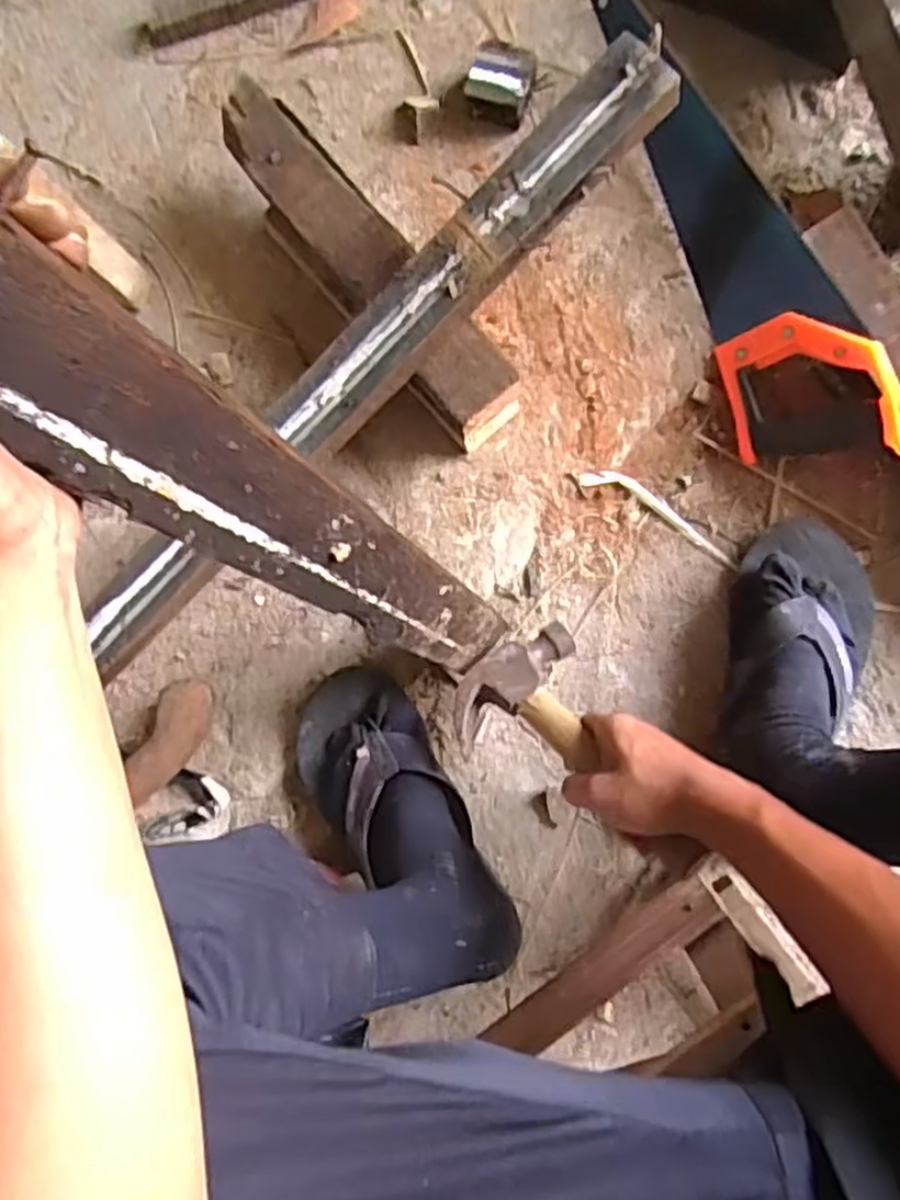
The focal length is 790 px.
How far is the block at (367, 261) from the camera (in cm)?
64.8
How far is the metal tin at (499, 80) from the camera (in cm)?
67.0
